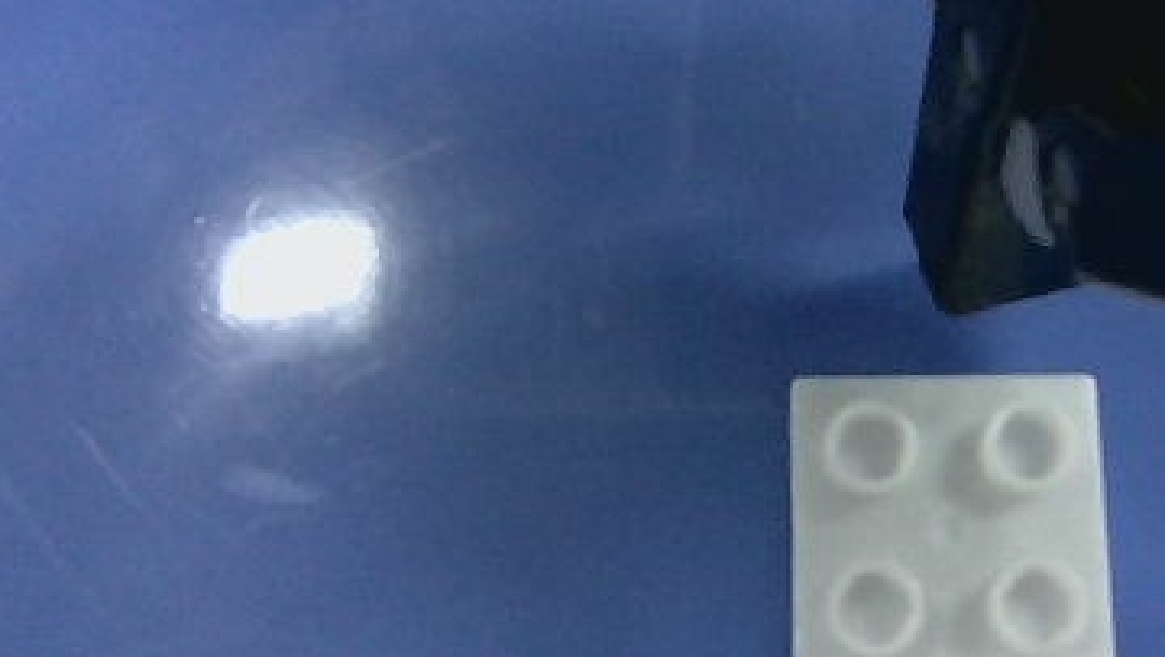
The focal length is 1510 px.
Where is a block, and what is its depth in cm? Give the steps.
Position in the image: (953, 574)
Edges: (795, 537), (1106, 533)
Apparent span = sqrt((1106 - 795)**2 + (537 - 533)**2) = 311 px
True span ~ 3.2 cm
Depth = focal length * true span / apparent span = 1510 * 3.2 / 311 = 15.5 cm
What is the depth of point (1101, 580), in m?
0.15
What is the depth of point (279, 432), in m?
0.17
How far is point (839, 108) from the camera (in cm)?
18.7
